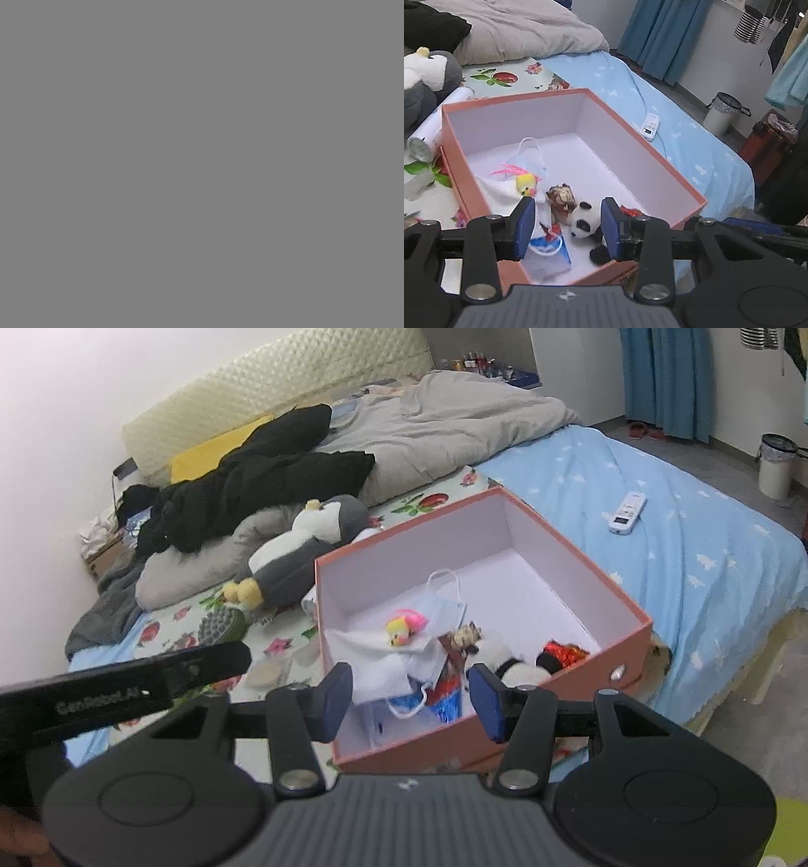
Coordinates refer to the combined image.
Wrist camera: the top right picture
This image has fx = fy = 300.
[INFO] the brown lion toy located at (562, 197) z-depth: 47.0 cm
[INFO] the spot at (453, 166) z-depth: 41.3 cm
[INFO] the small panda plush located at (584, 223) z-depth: 43.8 cm
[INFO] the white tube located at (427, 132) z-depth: 44.4 cm
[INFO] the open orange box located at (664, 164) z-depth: 50.4 cm
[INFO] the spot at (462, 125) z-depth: 46.2 cm
